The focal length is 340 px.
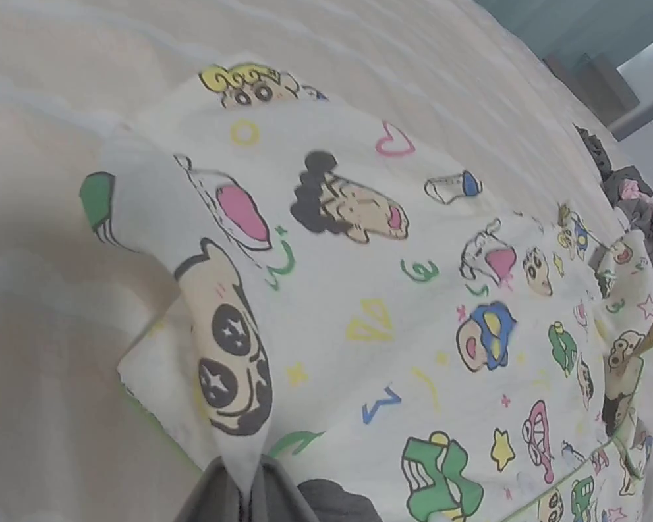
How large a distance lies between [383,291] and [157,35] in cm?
17.8

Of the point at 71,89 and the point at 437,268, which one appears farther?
the point at 437,268

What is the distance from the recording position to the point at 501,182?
302 millimetres

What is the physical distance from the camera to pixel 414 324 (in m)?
0.145

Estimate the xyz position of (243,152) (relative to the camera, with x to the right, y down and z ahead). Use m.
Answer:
(-0.032, -0.044, 0.132)

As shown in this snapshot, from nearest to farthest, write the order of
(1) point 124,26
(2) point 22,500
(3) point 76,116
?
(2) point 22,500
(3) point 76,116
(1) point 124,26

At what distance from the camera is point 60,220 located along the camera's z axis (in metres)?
0.094

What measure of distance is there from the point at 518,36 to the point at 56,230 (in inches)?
73.63

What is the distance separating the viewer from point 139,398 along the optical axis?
0.089m

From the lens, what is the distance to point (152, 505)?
3.09 inches

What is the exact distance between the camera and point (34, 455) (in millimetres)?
65

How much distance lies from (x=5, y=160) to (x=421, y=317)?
0.181 metres

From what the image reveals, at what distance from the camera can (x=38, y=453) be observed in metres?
0.066

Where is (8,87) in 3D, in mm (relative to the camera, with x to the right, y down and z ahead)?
(-131, -80, 97)

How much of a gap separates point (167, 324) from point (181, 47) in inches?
6.06

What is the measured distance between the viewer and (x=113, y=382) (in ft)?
0.285

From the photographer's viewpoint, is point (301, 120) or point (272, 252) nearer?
point (272, 252)

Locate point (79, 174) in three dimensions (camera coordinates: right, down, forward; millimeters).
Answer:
(-90, -34, 104)

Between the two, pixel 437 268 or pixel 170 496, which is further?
pixel 437 268

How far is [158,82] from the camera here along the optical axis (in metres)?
0.140

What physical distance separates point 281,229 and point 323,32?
0.206 metres

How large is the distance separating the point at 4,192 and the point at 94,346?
0.067 meters

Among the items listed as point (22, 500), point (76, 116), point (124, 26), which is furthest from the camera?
point (124, 26)
